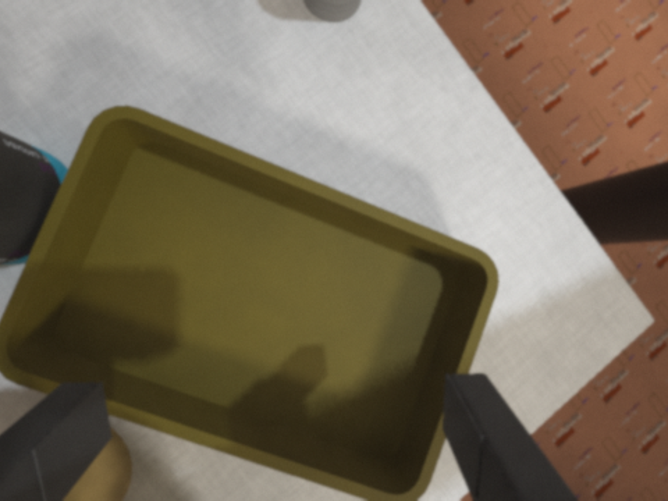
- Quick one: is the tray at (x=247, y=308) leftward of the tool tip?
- yes
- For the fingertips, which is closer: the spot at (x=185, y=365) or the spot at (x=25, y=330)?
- the spot at (x=185, y=365)
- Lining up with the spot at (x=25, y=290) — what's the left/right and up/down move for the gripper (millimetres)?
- left 112 millimetres / up 14 millimetres
